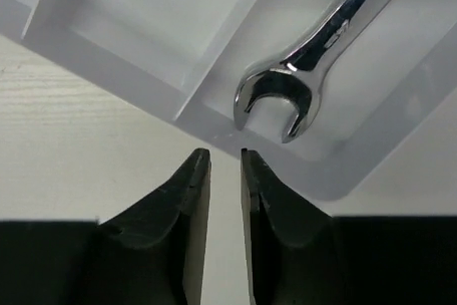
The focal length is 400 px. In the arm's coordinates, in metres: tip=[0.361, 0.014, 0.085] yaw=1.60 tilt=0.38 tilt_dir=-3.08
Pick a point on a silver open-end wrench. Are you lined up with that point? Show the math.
Silver open-end wrench: pixel (349, 23)
Spot straight below the gripper: (228, 76)
Gap right in the image ≈ 0.062 m
Gap up in the image ≈ 0.029 m
Image right, in the arm's axes = (cos(yaw), sin(yaw)) = (cos(1.60), sin(1.60)) = (-0.029, 1.000)
Image up, in the arm's axes = (-sin(yaw), cos(yaw)) = (-1.000, -0.029)
Move = gap right × image right + gap up × image up = 0.062 × (-0.029, 1.000) + 0.029 × (-1.000, -0.029) = (-0.031, 0.061) m
Goal = tip + move = (0.361, 0.014) + (-0.031, 0.061) = (0.330, 0.075) m
Distance to move = √((-0.031)² + 0.061²) = 0.068 m
Lined up (within 0.02 m)? 0.068 ≥ 0.02, so no
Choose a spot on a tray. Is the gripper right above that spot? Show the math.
Tray: pixel (107, 53)
Spot straight below the gripper: (228, 76)
Gap right in the image ≈ -0.064 m
Gap up in the image ≈ 0.014 m
Image right, in the arm's axes = (cos(yaw), sin(yaw)) = (cos(1.60), sin(1.60)) = (-0.029, 1.000)
Image up, in the arm's axes = (-sin(yaw), cos(yaw)) = (-1.000, -0.029)
Move = gap right × image right + gap up × image up = -0.064 × (-0.029, 1.000) + 0.014 × (-1.000, -0.029) = (-0.012, -0.064) m
Goal = tip + move = (0.361, 0.014) + (-0.012, -0.064) = (0.349, -0.050) m
Distance to move = √((-0.012)² + (-0.064)²) = 0.065 m
Lined up (within 0.02 m)? 0.065 ≥ 0.02, so no
